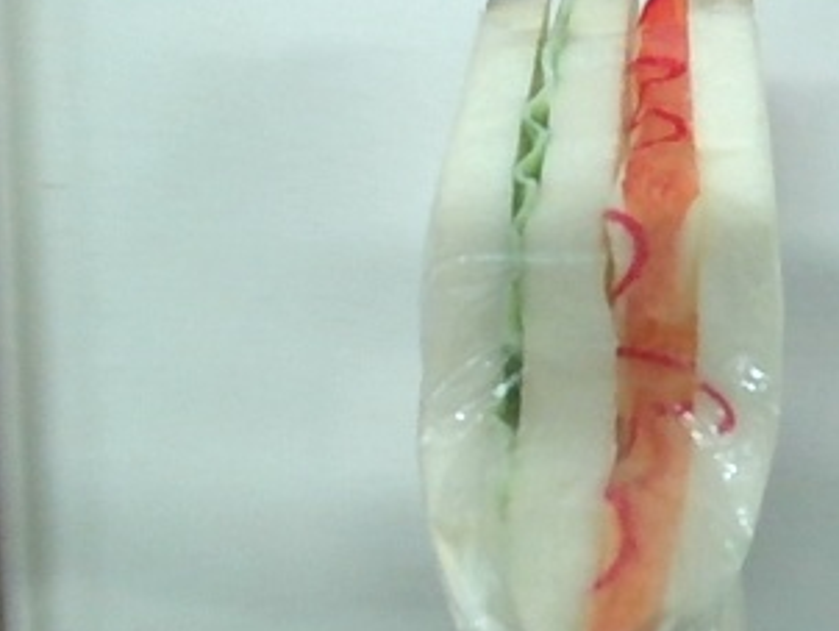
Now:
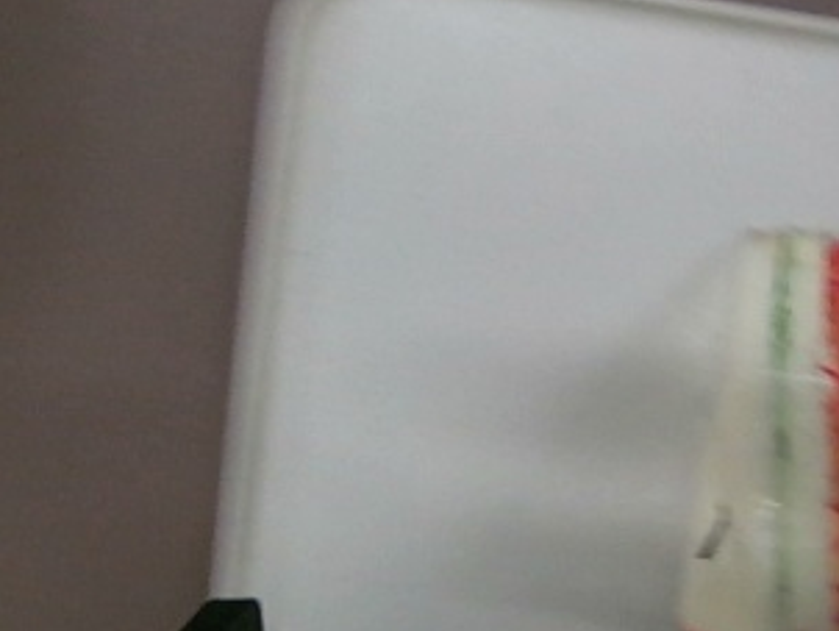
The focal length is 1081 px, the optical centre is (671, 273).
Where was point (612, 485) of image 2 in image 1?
hidden
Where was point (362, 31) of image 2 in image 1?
out of view
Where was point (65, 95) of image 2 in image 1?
out of view
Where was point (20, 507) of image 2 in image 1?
out of view
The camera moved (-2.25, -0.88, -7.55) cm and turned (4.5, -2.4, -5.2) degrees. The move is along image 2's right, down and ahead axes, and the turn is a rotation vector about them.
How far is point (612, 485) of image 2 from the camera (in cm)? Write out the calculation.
Same point in image 1: hidden, so can't triangulate
Depth by eye ~ 37.2 cm
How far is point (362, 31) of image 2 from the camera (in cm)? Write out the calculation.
Same point in image 1: out of view, so can't triangulate
Depth by eye ~ 35.3 cm
